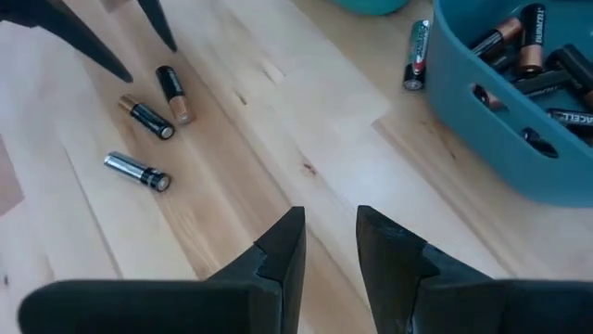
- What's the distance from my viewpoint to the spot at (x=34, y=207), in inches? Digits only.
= 8.9
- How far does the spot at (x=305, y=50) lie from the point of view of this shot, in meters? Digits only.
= 0.231
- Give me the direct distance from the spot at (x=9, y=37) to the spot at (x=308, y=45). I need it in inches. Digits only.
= 11.4
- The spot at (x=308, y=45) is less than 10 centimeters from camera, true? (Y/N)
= N.
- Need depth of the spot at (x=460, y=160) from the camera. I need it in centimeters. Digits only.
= 19.2
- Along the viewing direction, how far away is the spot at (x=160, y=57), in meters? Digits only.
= 0.251
